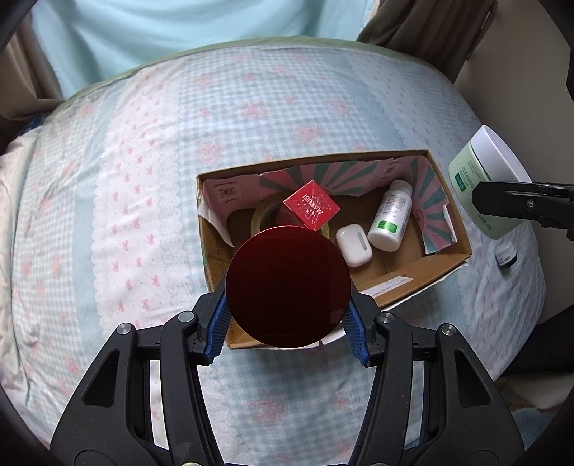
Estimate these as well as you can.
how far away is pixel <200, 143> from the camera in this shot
33.6 cm

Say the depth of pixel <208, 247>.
19.6 cm

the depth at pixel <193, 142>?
33.6 cm

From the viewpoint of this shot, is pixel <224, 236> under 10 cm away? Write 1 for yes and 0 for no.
0

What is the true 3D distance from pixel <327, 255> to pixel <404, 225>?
23.8 cm

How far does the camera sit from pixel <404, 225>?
27.8 cm

